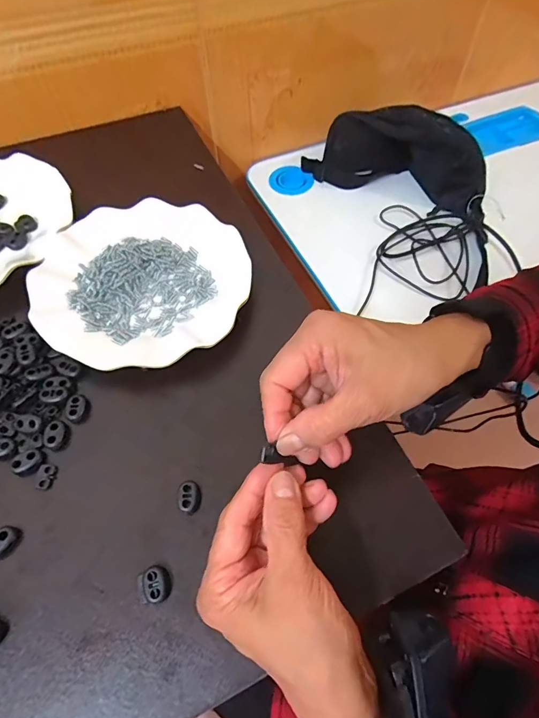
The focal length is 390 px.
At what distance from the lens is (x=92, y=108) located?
51.8 cm

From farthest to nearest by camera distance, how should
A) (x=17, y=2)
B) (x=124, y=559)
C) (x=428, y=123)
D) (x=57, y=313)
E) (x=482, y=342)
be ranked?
(x=428, y=123) > (x=17, y=2) > (x=57, y=313) > (x=124, y=559) > (x=482, y=342)

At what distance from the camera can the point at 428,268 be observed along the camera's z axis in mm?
514

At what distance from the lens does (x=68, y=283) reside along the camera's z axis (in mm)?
366

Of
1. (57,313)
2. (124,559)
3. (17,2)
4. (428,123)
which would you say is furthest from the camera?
(428,123)

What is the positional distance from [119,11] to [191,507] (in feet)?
1.72

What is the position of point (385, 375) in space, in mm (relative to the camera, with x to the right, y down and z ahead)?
(60, 9, 200)

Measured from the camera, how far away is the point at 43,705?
0.709 feet

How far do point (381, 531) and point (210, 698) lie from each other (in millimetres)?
143

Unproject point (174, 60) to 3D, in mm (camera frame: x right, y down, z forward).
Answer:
(-112, -357, 509)

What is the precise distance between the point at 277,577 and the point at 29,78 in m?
0.58

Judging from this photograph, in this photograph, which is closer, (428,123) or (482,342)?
(482,342)

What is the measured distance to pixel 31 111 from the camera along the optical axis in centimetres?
49.7

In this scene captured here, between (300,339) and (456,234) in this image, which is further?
(456,234)

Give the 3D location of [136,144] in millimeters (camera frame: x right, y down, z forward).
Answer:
(-173, -280, 550)

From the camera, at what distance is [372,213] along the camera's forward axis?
594 millimetres

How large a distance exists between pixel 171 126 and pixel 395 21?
42.4 centimetres

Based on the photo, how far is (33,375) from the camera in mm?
322

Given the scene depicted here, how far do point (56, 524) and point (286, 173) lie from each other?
0.58 metres

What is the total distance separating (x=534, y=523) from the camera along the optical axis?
23.6 centimetres

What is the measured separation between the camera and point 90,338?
334mm

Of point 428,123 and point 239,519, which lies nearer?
point 239,519

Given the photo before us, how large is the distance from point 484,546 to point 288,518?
16.3 cm
